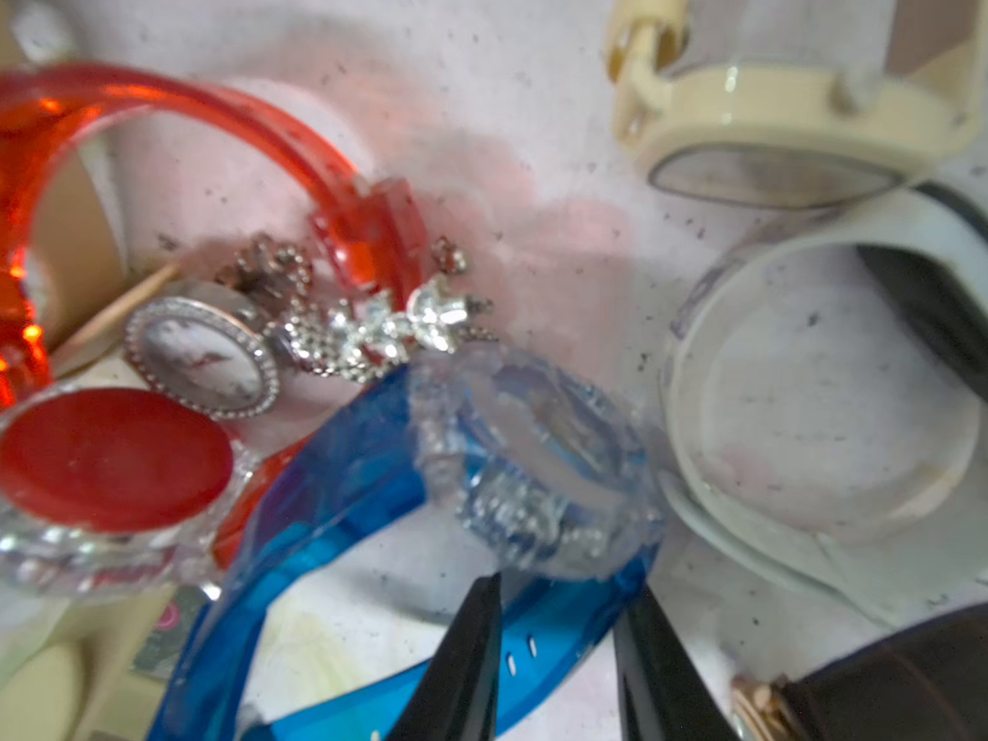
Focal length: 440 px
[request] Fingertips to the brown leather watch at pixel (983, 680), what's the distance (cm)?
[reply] 7.5
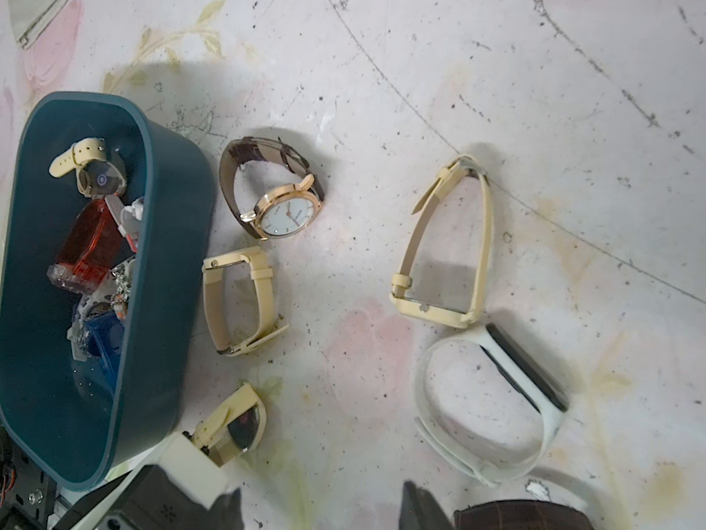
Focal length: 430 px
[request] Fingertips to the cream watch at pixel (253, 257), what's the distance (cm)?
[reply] 18.6
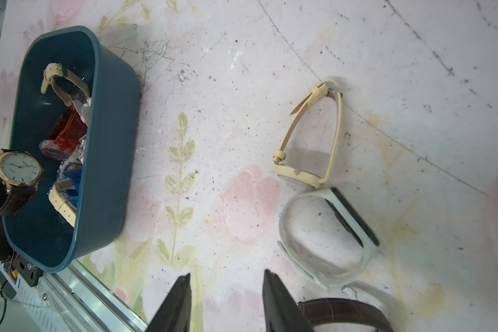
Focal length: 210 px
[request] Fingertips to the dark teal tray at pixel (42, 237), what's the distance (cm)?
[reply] 27.8
